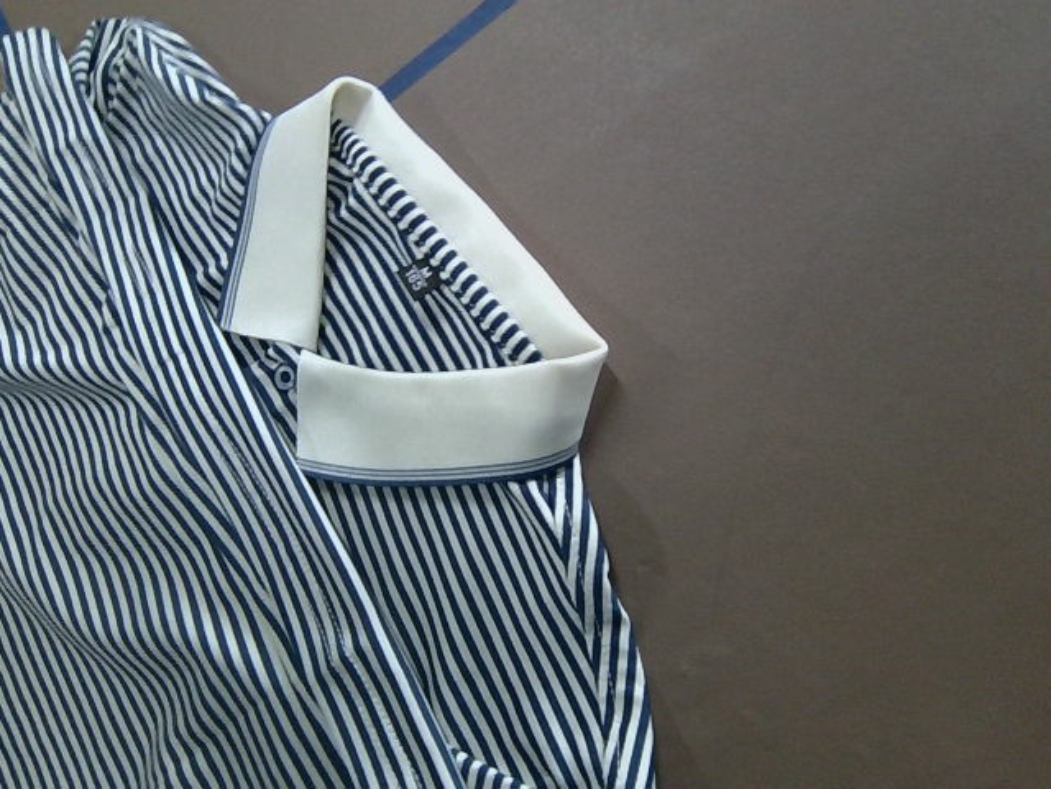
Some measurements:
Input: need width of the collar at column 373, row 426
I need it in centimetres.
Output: The width of the collar at column 373, row 426 is 10.4 cm.
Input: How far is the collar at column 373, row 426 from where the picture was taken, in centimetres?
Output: The collar at column 373, row 426 has a depth from the camera of 28.9 cm.
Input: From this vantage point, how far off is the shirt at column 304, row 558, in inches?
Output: The camera sees the shirt at column 304, row 558 at a depth of 11.3 in.
